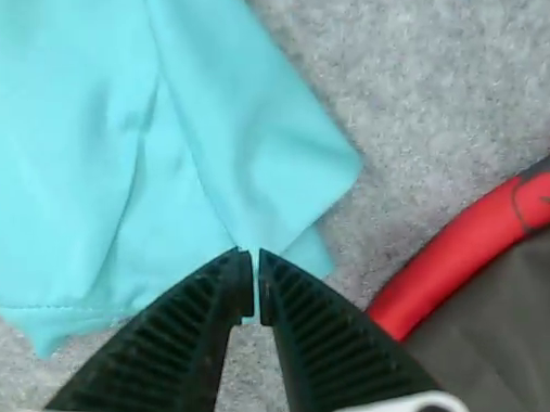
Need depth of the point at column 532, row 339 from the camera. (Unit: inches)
Around 7.5 in.
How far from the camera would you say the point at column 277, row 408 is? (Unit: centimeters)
The depth is 22.8 cm.
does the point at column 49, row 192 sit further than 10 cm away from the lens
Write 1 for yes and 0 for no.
1
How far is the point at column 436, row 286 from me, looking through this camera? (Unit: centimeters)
About 18.8 cm from the camera.
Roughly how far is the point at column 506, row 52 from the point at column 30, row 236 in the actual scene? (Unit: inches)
approx 7.3 in
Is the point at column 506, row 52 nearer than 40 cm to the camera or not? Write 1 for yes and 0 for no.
1
